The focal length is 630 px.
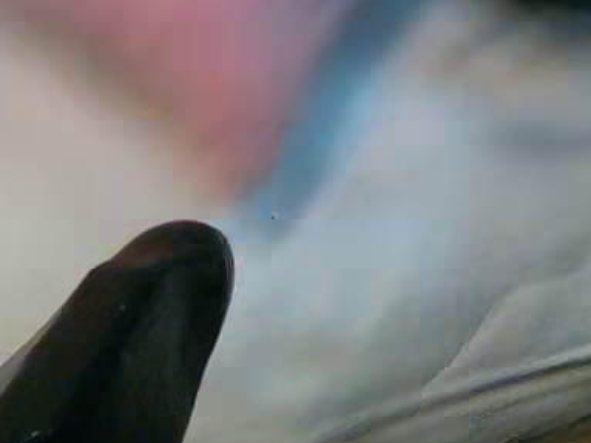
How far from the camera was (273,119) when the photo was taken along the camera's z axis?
0.661ft

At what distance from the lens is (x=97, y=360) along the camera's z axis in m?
0.07

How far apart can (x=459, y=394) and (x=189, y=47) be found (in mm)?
199

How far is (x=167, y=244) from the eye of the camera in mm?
90

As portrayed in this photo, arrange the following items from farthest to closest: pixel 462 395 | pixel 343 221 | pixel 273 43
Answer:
pixel 462 395 → pixel 343 221 → pixel 273 43

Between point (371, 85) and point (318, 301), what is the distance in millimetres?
95

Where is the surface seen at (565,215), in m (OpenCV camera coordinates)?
(0.118, -0.002, 0.265)

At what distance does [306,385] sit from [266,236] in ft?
0.20

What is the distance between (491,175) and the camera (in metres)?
0.26

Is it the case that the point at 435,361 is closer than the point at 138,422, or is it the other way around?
the point at 138,422

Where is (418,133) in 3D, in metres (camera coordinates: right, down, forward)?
(0.053, -0.038, 0.265)

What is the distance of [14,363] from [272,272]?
0.18 metres

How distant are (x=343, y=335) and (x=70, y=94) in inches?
5.83

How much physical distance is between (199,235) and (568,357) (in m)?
0.24

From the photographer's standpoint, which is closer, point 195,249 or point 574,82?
point 195,249

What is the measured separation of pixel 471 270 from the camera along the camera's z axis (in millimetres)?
261

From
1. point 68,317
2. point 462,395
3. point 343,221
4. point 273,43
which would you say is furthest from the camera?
point 462,395

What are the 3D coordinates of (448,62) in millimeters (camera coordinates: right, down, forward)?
(68, -71, 274)

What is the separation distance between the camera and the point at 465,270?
0.26 meters

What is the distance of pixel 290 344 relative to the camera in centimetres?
25.2

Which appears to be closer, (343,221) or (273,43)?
(273,43)

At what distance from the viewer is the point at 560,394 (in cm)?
32.5

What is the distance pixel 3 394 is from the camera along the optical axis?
0.214 ft
